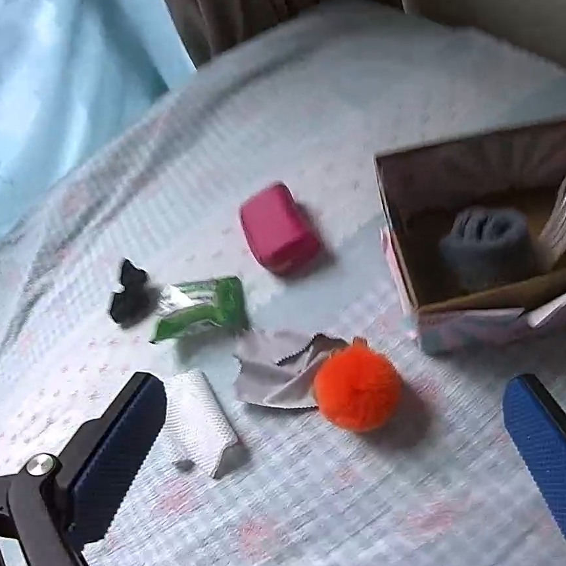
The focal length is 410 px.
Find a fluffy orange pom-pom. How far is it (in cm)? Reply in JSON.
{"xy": [357, 388], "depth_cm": 29.7}
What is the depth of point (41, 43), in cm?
63.0
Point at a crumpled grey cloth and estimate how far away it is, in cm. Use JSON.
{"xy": [275, 367], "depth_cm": 37.9}
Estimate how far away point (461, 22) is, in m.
0.762
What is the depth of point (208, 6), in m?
0.667
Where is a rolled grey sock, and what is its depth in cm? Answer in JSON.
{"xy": [488, 236], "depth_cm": 33.3}
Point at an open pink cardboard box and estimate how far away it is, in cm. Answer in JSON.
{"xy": [469, 325], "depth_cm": 29.0}
